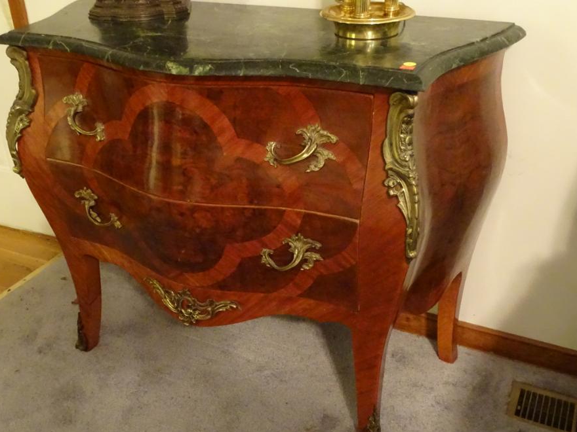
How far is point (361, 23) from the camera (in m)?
1.018
